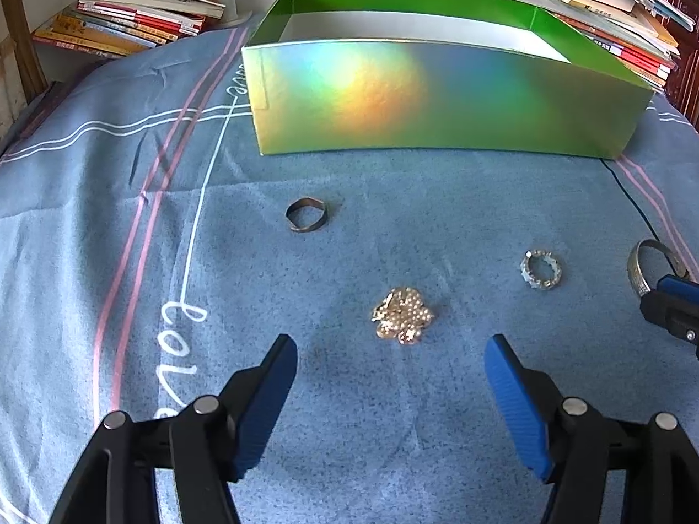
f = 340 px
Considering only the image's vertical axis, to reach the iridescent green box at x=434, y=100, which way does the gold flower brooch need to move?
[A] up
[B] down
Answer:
[A]
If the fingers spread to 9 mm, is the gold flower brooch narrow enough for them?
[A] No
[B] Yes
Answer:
[A]
